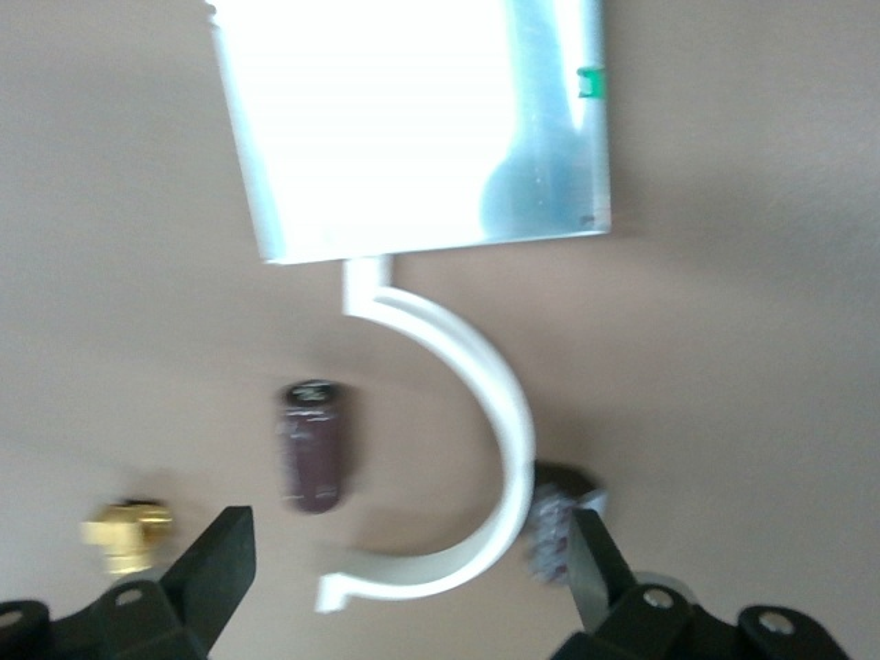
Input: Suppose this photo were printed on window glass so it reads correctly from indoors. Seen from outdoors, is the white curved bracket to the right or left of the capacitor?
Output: left
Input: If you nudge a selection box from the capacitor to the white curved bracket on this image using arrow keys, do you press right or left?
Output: right
